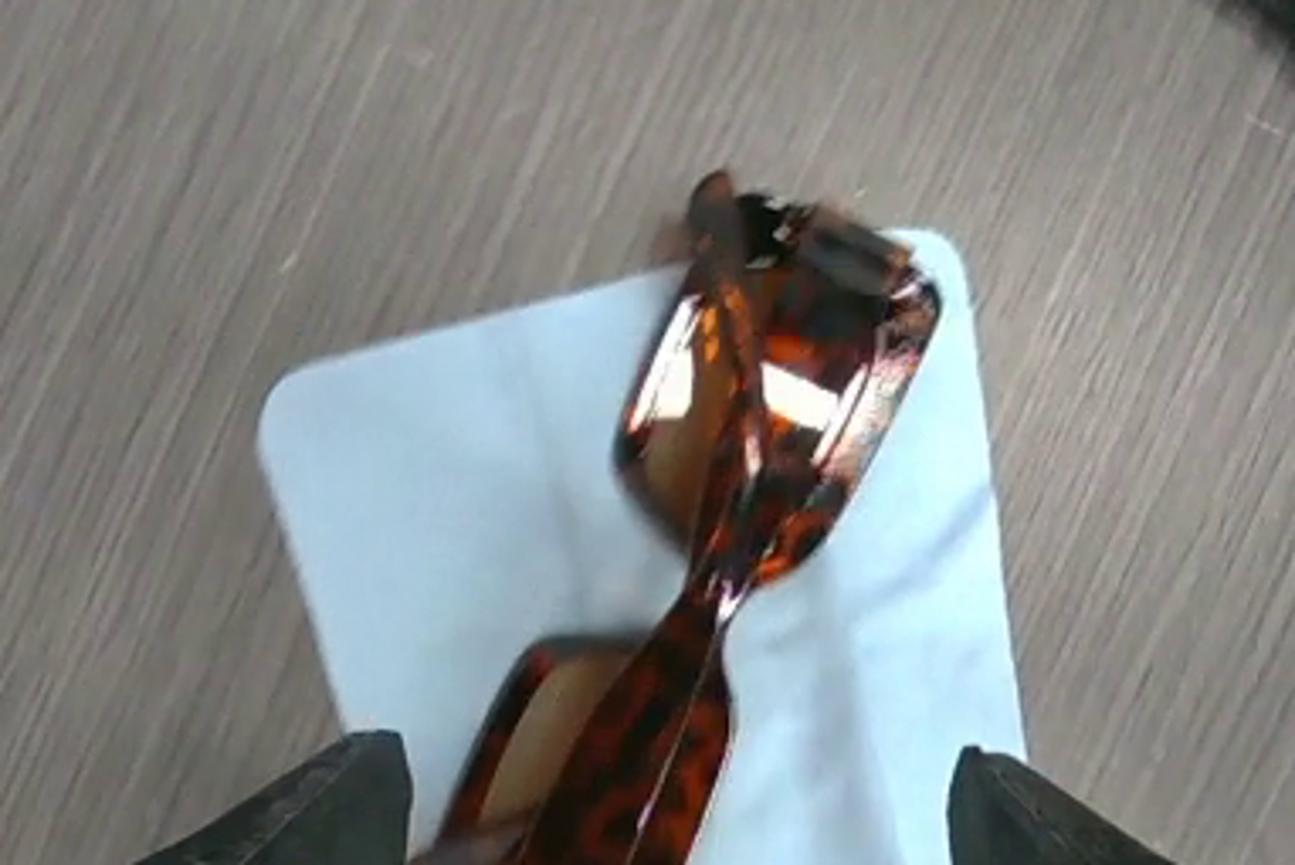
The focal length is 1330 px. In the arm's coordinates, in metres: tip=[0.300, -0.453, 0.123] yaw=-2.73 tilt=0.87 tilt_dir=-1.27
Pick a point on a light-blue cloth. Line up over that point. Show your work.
Light-blue cloth: at (462, 520)
Going straight down, the gripper lands at: (615, 702)
Error right in the picture ≈ -0.026 m
Error up in the picture ≈ 0.031 m
Picture right, in the arm's axes = (cos(yaw), sin(yaw)) = (cos(-2.73), sin(-2.73)) = (-0.916, -0.400)
Picture up, in the arm's axes = (-sin(yaw), cos(yaw)) = (0.400, -0.916)
Move = error right * picture right + error up * picture up = -0.026 * (-0.916, -0.400) + 0.031 * (0.400, -0.916) = (0.036, -0.018) m
Goal = tip + move = (0.300, -0.453) + (0.036, -0.018) = (0.336, -0.471) m
Length of the move = sqrt(0.036^2 + (-0.018)^2) = 0.040 m
Already lined up (within 0.02 m)? 0.040 >= 0.02, so no
